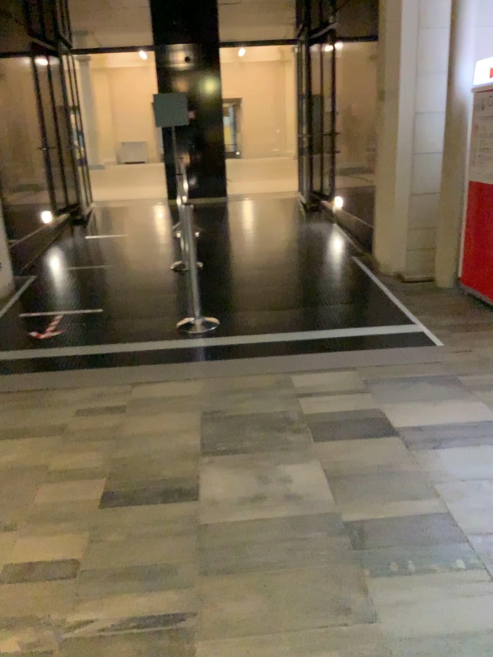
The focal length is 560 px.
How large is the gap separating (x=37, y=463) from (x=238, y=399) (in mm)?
1208

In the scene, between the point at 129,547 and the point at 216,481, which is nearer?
the point at 129,547

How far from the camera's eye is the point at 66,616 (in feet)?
6.40

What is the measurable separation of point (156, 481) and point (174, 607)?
2.57 feet

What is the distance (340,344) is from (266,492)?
6.05ft

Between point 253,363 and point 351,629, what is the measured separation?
7.53 ft

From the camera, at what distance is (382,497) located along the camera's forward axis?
2494mm

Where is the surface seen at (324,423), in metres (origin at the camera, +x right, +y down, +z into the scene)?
(0.44, 0.53, 3.16)

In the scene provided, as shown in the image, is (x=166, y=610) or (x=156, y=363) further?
(x=156, y=363)

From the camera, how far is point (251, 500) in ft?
8.27

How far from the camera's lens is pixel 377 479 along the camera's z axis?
2627mm

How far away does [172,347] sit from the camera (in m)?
4.29

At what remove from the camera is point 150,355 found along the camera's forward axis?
13.8ft

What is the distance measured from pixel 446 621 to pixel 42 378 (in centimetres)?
298

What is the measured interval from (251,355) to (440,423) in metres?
1.51

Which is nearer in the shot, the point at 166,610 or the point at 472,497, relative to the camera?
the point at 166,610

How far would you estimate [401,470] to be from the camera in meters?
2.68

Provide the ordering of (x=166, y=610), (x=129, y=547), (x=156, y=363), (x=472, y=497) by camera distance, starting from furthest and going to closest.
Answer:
(x=156, y=363) → (x=472, y=497) → (x=129, y=547) → (x=166, y=610)

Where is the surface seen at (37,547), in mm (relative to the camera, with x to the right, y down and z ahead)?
(-840, 882, 2284)

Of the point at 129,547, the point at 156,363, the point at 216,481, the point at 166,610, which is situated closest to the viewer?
the point at 166,610

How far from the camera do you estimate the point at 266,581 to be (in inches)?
80.8

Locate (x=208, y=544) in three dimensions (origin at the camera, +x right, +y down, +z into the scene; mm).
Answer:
(-149, 860, 2256)

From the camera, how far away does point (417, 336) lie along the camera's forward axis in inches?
168
